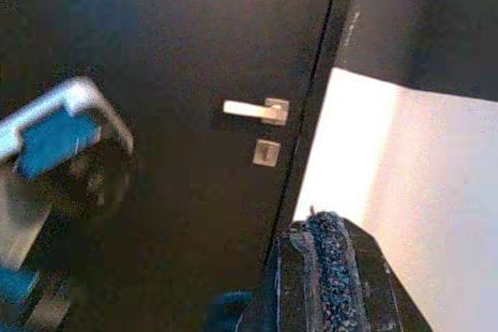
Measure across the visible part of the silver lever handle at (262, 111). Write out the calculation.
Real span: about 13.0 cm
Opposite edges: (223, 111), (287, 111)
Span in the image = 287 - 223 = 64 px
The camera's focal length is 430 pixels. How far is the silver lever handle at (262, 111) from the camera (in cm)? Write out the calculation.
Depth = focal length * real span / span in the image = 430 * 13.0 / 64 = 87.3 cm
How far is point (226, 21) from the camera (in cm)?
82.6
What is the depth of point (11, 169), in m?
0.143
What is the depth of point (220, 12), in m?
0.819
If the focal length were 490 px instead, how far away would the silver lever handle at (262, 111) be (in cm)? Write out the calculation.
Depth = focal length * real span / span in the image = 490 * 13.0 / 64 = 99.5 cm
